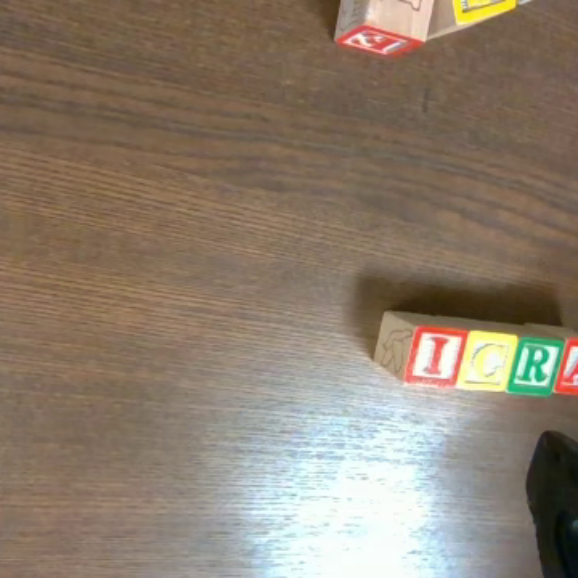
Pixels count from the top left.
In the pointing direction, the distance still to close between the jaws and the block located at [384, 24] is 166 mm.
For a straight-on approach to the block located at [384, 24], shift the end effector 59 mm to the right and 76 mm up.
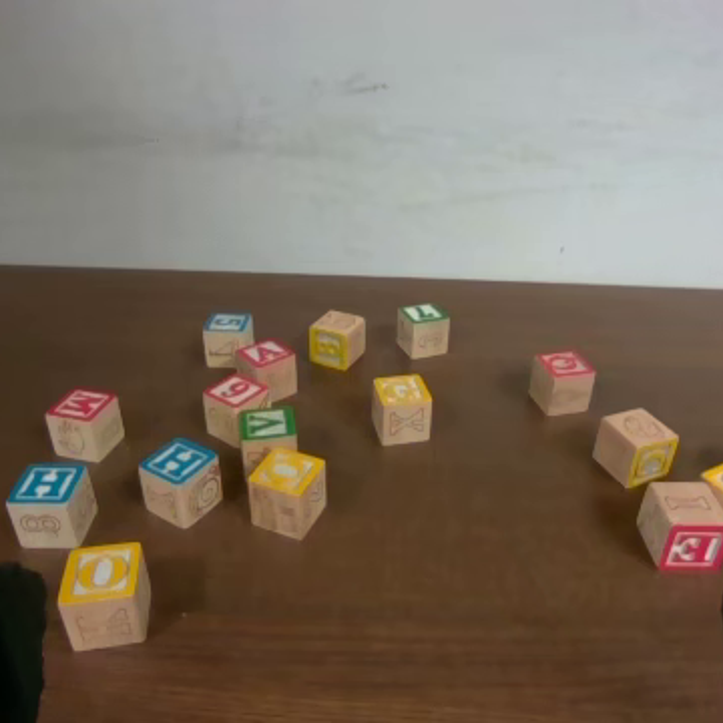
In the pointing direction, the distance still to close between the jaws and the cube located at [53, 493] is 183 mm.
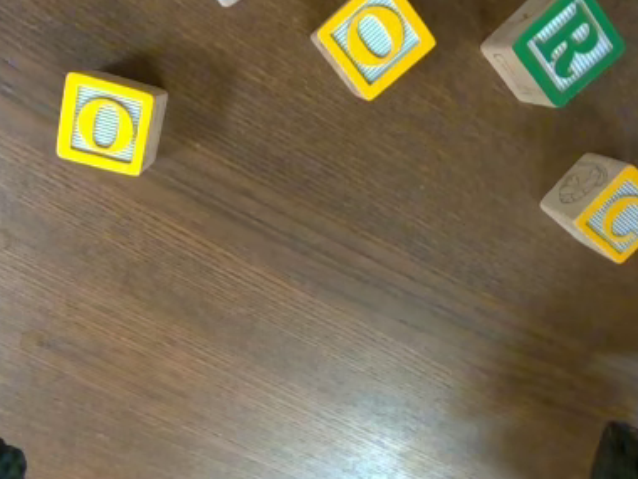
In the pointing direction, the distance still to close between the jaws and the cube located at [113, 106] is 124 mm.
